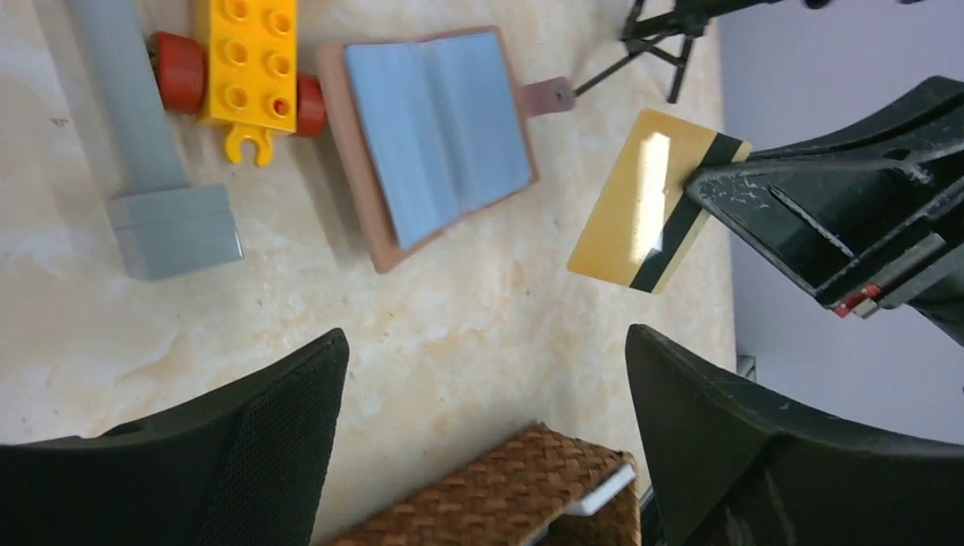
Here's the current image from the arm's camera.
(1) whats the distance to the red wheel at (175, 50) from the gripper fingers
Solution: That's about 14.5 centimetres.
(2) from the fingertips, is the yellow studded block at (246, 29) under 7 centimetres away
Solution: No
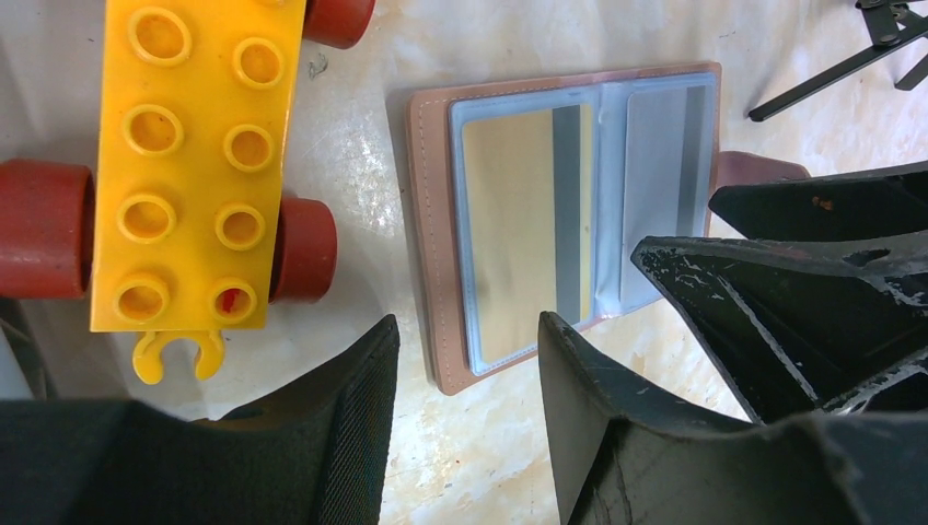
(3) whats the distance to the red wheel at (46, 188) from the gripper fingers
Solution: That's about 10.6 centimetres.
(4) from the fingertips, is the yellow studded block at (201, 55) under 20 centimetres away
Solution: Yes
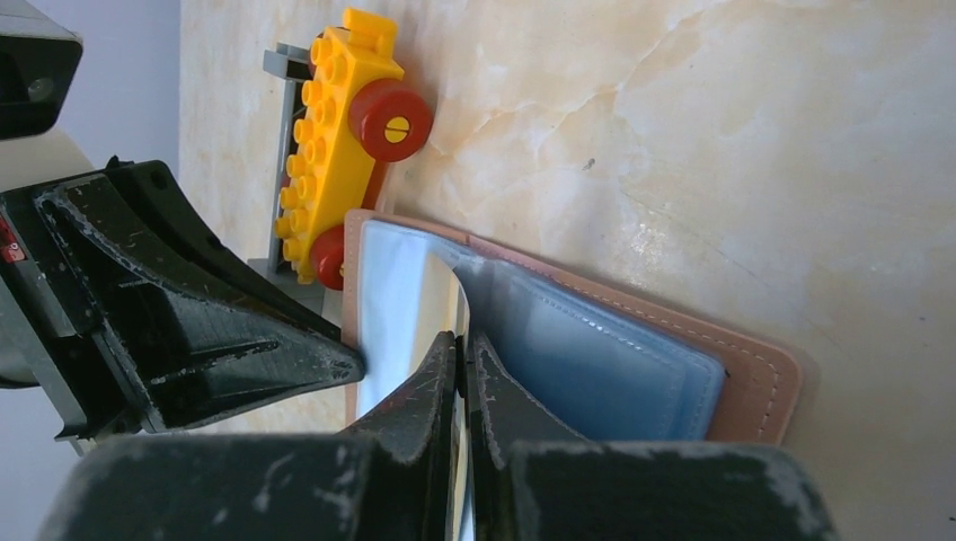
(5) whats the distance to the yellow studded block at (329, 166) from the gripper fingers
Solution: That's about 8.6 centimetres.
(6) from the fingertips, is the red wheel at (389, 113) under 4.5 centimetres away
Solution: No
